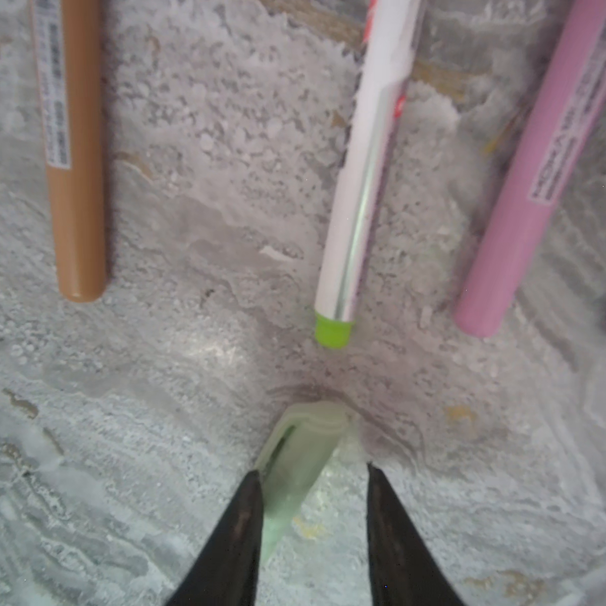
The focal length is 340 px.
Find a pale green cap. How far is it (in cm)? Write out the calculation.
Location: (299, 461)
Edges: (258, 456), (310, 489)
Apparent size = sqrt((310 - 258)**2 + (489 - 456)**2) = 62 px
Actual size ~ 1.8 cm
Distance from the camera = focal length * actual size / apparent size = 340 * 1.8 / 62 = 9.9 cm
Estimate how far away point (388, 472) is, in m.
0.106
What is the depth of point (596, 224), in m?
0.080
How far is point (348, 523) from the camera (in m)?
0.113
